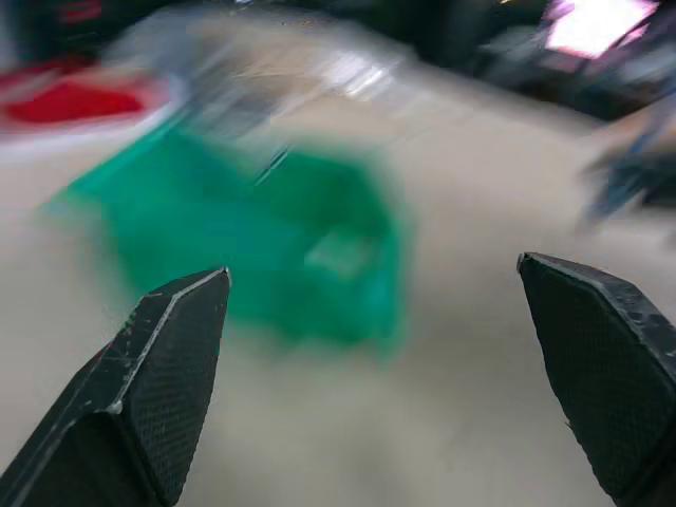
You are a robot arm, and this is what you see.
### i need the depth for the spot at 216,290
91 millimetres.

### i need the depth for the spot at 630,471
63 millimetres.

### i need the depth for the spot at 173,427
68 millimetres.

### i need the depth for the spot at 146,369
61 millimetres.

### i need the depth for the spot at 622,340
65 millimetres.

